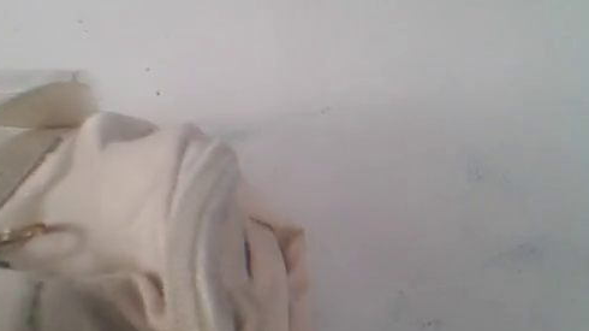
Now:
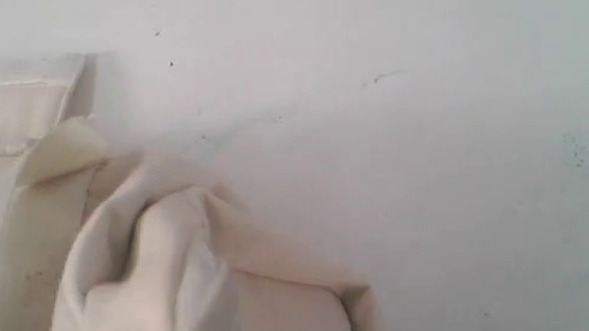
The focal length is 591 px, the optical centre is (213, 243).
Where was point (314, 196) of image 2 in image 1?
[264, 195]
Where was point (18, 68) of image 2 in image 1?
[15, 82]
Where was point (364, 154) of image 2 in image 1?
[307, 162]
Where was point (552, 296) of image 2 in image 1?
[452, 277]
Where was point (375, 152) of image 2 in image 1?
[316, 160]
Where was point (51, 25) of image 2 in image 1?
[46, 48]
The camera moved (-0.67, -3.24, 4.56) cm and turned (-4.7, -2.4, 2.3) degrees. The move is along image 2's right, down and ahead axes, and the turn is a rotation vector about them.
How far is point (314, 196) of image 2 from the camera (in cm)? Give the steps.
Same point in image 1: (264, 195)
Lens distortion: small
Corrected for the turn = (264, 195) rotated by (4.7, 2.4, -2.3) degrees = (287, 143)
Shift in y = 143 - 196 = -53 px
Pixels from centre = 143 - 243 = -100 px
Depth = (focal length · move down - pixels from centre · move ahead) / shift = (591 · (-3.24) - (-100) · 4.56) / (-53) = (-1914.84 - (-456)) / (-53) = -1458.84 / (-53) = 27.5 cm
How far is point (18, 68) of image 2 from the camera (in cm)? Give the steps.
Same point in image 1: (15, 82)
Lens distortion: small
Corrected for the turn = (15, 82) rotated by (4.7, 2.4, -2.3) degrees = (30, 39)
Shift in y = 39 - 68 = -29 px
Pixels from centre = 39 - 243 = -204 px
Depth = (focal length · move down - pixels from centre · move ahead) / shift = (591 · (-3.24) - (-204) · 4.56) / (-29) = (-1914.84 - (-930.24)) / (-29) = -984.6 / (-29) = 34.0 cm
